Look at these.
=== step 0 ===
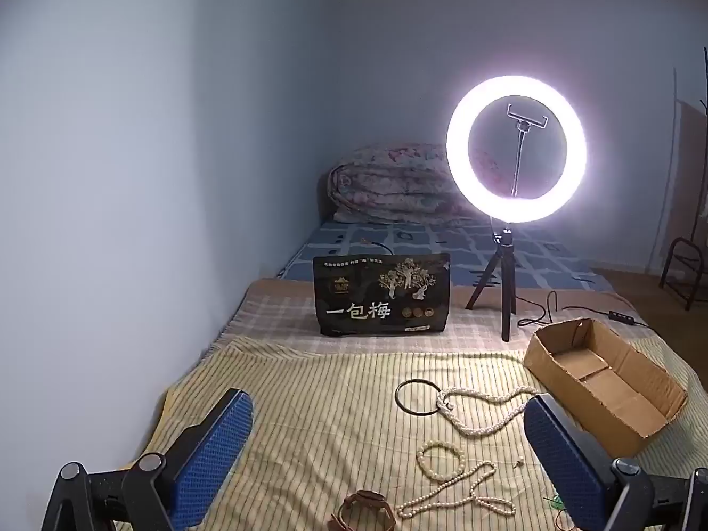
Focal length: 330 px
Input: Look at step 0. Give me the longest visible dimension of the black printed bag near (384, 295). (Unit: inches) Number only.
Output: 9.4
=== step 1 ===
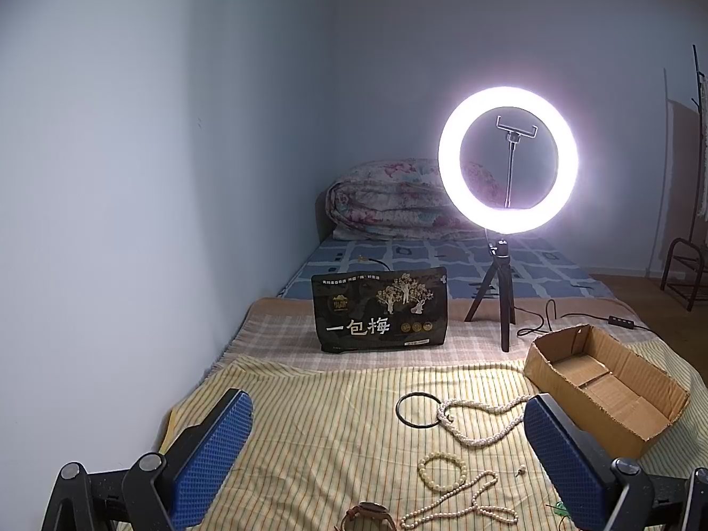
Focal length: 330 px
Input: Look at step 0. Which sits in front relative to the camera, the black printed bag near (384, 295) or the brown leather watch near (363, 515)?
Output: brown leather watch
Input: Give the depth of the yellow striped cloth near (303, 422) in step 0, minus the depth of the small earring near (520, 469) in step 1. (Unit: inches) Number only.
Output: 2.4
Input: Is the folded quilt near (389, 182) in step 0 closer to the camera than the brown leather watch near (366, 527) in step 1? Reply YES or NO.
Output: NO.
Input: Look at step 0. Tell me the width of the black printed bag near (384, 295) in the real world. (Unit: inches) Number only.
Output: 5.6
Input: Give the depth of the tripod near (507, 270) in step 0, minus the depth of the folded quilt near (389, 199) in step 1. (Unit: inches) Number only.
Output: -27.4
